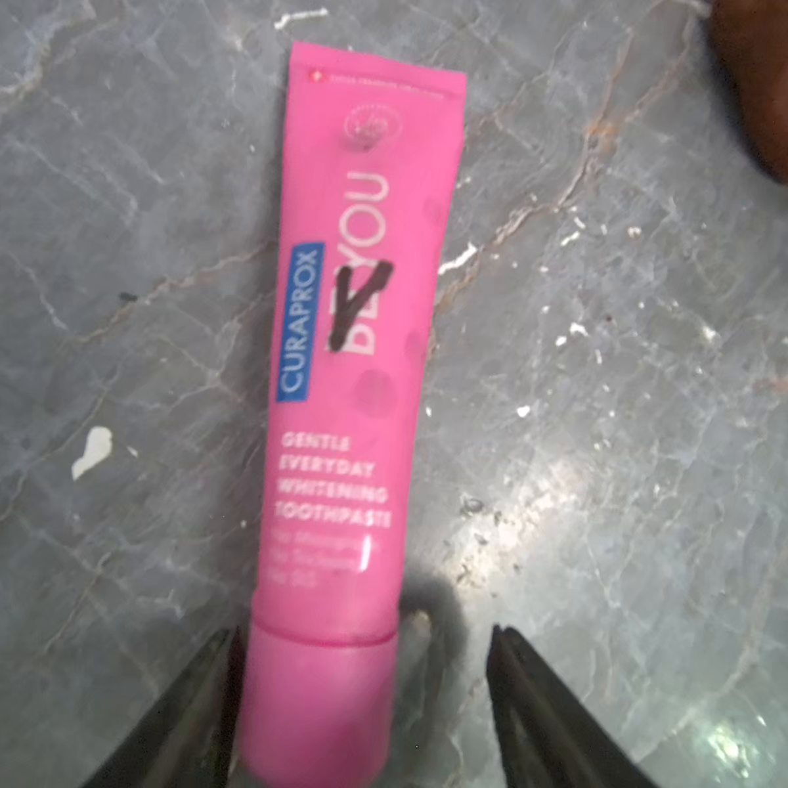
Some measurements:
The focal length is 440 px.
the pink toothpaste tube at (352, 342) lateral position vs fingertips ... left 2mm
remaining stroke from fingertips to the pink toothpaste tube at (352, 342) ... 15mm
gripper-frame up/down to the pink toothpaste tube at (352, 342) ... up 60mm
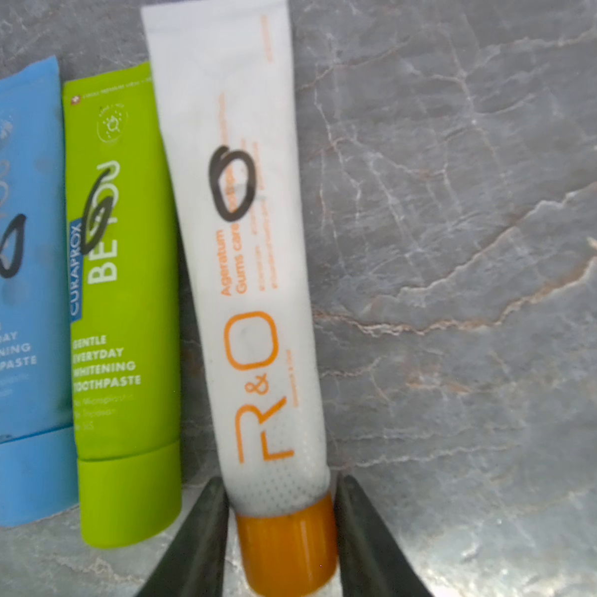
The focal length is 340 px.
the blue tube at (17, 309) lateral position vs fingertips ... left 83mm
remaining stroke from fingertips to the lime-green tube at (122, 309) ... 26mm
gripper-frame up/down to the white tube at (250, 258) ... up 58mm
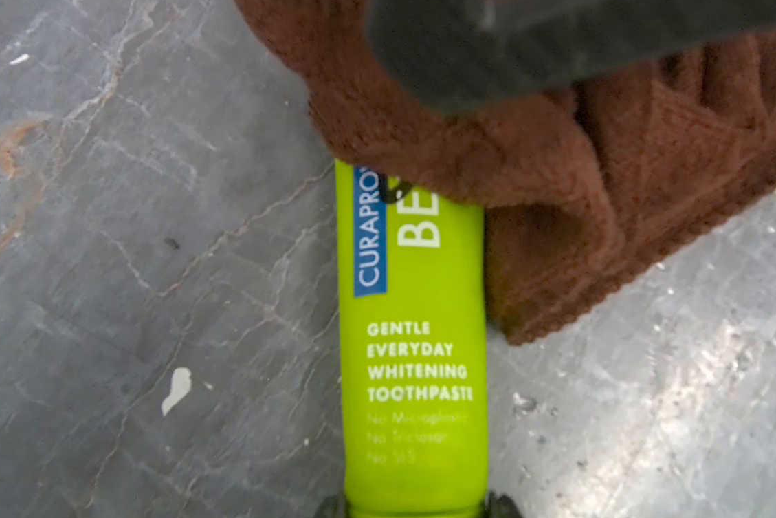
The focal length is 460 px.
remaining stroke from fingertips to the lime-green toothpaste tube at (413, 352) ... 10mm
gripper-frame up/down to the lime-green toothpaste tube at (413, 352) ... up 31mm
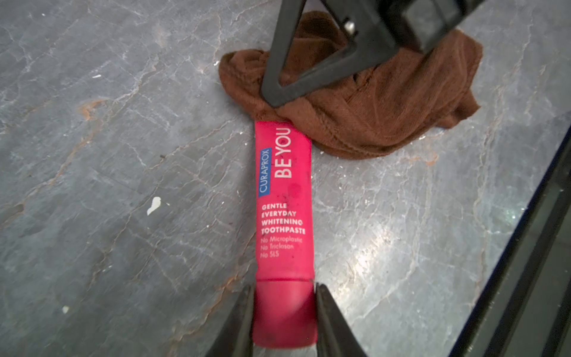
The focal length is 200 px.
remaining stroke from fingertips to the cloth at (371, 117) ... 80mm
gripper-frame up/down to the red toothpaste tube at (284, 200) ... up 33mm
